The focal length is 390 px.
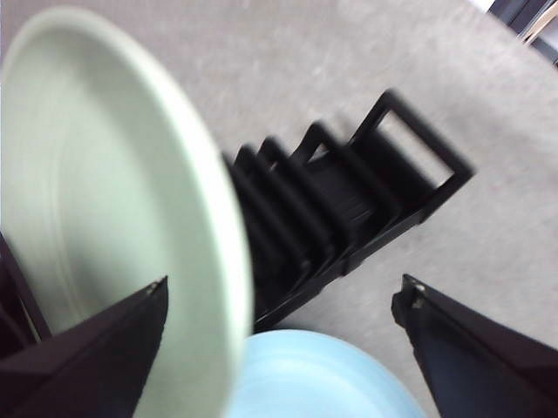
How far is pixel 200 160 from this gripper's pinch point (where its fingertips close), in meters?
0.053

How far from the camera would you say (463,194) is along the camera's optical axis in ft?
1.531

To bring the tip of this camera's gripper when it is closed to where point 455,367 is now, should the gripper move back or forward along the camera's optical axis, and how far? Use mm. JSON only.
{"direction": "back", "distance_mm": 23}

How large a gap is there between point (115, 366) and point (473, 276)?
376 millimetres

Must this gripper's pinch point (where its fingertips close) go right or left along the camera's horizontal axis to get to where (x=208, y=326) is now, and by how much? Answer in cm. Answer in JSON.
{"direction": "left", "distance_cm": 2.9}

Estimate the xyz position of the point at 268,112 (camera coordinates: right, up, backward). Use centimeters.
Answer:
(-2.0, 11.0, -44.6)

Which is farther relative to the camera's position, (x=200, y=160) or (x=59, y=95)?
(x=59, y=95)

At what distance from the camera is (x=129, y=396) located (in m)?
0.105

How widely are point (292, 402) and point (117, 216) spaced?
0.175 m

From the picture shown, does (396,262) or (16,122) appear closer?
(16,122)

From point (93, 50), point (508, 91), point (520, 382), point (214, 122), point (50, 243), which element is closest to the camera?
point (520, 382)

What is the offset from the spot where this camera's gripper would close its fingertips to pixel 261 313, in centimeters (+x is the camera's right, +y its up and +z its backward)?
(-1.8, -4.6, -16.5)

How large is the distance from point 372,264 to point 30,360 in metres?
0.314

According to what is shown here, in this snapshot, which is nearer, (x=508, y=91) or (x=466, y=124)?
(x=466, y=124)

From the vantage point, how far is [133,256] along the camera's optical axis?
20.3 centimetres

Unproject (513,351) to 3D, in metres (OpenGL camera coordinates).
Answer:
(0.048, -0.030, -0.083)

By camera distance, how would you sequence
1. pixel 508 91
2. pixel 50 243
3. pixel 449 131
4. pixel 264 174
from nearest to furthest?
pixel 50 243, pixel 264 174, pixel 449 131, pixel 508 91

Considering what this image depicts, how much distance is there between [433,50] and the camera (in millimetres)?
665

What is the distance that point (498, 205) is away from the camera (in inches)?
18.75

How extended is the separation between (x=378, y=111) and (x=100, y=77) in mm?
294

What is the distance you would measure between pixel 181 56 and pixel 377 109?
23.3 cm

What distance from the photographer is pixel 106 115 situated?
0.620 feet

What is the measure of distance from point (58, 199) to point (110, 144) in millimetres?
69

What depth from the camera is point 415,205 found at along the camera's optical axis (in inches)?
15.53

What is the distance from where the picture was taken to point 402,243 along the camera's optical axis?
0.390 metres

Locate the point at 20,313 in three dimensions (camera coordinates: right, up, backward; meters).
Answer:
(-0.161, -0.063, -0.241)

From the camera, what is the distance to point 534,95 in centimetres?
69.2
